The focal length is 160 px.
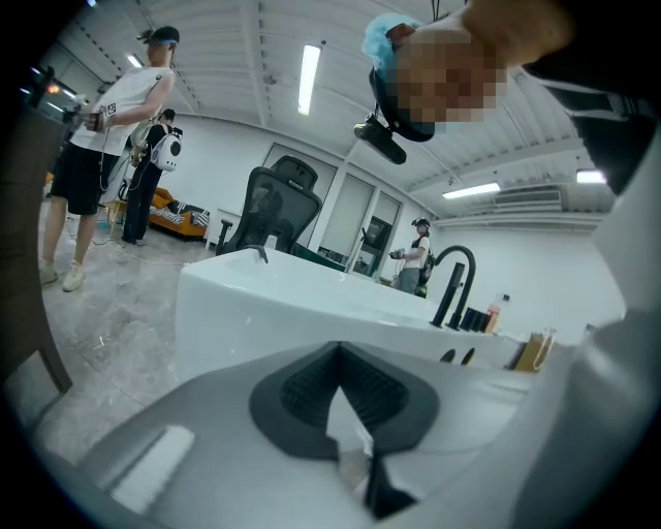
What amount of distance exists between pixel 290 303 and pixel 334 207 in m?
3.309

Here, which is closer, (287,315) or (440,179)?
(287,315)

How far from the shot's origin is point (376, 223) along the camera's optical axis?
11.907 feet

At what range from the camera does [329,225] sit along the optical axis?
3.302 m

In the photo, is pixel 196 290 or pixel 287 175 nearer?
pixel 196 290

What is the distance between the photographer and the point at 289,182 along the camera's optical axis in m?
0.845

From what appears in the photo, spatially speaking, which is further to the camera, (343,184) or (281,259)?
(343,184)

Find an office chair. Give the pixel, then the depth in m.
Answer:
(285, 201), 0.906 m

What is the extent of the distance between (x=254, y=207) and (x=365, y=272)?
10.547 feet

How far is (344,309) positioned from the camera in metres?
0.273

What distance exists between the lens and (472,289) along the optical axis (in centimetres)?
262.6

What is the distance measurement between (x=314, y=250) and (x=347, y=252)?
30.94 inches

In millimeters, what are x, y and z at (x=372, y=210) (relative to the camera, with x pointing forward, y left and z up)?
(3402, -882, 1238)

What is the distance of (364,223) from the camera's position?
134.55 inches

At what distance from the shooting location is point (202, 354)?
184 millimetres

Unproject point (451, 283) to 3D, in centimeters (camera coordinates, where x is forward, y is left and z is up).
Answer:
(36.2, -32.0, -5.3)

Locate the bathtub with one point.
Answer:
(278, 301)

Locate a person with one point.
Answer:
[113,155]

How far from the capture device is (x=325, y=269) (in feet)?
3.084

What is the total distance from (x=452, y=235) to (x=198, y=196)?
19.695 feet
